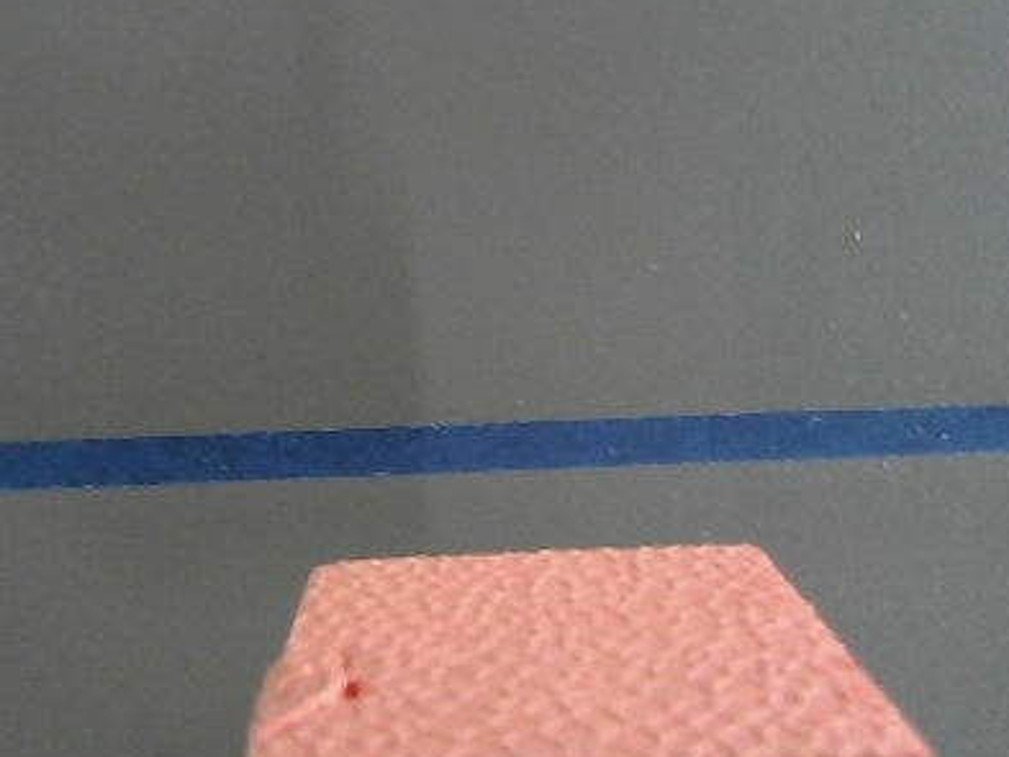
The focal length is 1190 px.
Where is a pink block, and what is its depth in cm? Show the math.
Position in the image: (607, 699)
Opposite edges: (260, 699), (887, 699)
Size in the image = 887 - 260 = 627 px
Actual size ≈ 5.8 cm
Depth = focal length * actual size / size in the image = 1190 * 5.8 / 627 = 11.0 cm
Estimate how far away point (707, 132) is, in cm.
25.0
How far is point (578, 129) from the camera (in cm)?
24.9
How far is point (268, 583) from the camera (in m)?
0.242
